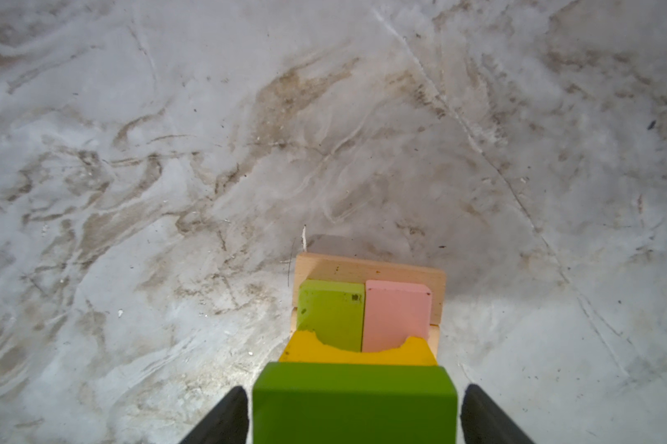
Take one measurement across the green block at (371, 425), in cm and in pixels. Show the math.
Actual size ≈ 5.8 cm
Edge pixels: (253, 422), (455, 428)
Size in pixels = sqrt((455 - 253)^2 + (428 - 422)^2) = 202 px
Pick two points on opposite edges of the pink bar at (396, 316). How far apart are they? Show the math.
Actual size ≈ 2.8 cm
Edge pixels: (364, 315), (429, 319)
Size in pixels = sqrt((429 - 364)^2 + (319 - 315)^2) = 65 px
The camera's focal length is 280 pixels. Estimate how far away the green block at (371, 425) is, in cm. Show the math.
Depth = focal length * actual size / size in pixels = 280 * 5.8 / 202 = 8.0 cm
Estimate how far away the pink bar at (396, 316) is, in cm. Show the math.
Depth = focal length * actual size / size in pixels = 280 * 2.8 / 65 = 12.1 cm
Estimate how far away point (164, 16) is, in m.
0.143
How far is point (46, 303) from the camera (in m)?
0.157
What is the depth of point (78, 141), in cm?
14.9
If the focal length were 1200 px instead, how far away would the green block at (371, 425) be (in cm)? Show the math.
Depth = focal length * actual size / size in pixels = 1200 * 5.8 / 202 = 34.5 cm
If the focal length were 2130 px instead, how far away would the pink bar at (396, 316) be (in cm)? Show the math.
Depth = focal length * actual size / size in pixels = 2130 * 2.8 / 65 = 91.8 cm
